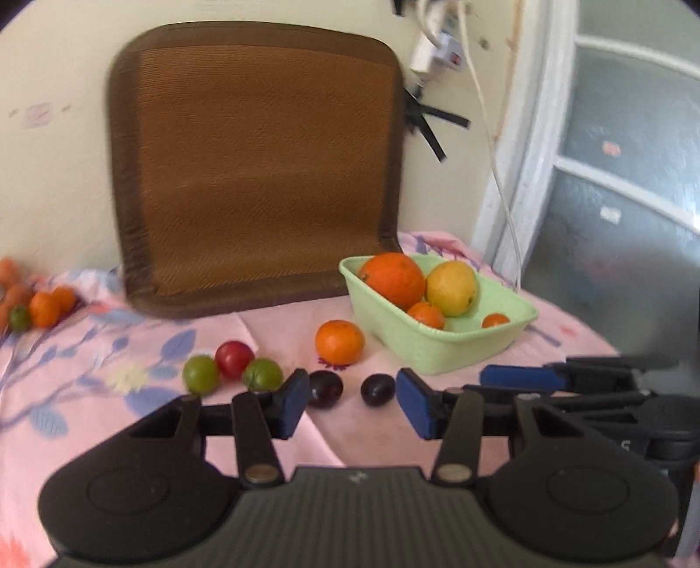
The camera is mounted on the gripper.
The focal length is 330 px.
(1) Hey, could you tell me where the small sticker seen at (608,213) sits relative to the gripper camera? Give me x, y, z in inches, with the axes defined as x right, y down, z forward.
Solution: 17.0, -5.8, 16.6
